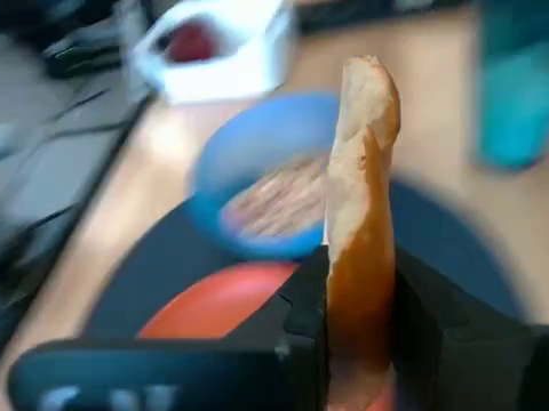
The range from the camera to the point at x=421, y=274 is 0.080 metres.
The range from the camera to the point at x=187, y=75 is 0.517 metres.
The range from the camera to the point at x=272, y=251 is 0.282 metres.
